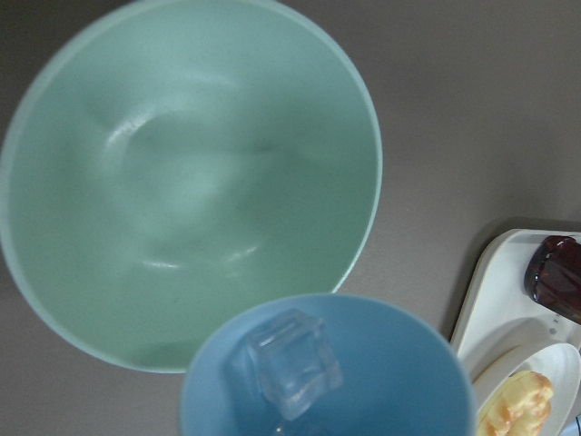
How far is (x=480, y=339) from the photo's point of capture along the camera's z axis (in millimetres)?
367

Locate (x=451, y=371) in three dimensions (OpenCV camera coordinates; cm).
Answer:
(5.4, 5.1, 14.3)

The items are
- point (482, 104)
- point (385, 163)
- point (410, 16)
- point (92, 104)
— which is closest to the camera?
point (92, 104)

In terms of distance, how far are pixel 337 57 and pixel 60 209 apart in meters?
0.115

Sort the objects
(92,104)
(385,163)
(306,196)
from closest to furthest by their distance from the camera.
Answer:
(92,104), (306,196), (385,163)

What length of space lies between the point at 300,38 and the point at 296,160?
62 millimetres

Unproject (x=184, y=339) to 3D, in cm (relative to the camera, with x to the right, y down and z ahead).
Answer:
(-4.4, 4.9, 17.4)

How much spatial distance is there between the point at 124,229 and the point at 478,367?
0.338m

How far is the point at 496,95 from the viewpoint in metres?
0.277

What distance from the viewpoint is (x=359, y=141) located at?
0.568ft

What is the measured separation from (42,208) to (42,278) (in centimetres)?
2.4

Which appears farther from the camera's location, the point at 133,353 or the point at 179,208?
the point at 179,208

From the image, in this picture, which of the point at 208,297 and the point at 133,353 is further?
the point at 208,297

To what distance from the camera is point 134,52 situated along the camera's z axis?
0.150 meters

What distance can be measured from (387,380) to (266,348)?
4.8cm

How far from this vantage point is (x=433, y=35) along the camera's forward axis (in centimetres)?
23.5

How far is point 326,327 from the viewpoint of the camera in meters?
0.160

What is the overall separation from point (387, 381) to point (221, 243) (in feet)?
0.325

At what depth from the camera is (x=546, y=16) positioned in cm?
27.6

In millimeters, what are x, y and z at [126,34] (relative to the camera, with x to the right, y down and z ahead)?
(-54, -61, 138)

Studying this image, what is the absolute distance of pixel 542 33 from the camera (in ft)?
0.916

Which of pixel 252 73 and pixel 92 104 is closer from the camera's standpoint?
pixel 92 104

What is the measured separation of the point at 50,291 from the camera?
14.0 centimetres
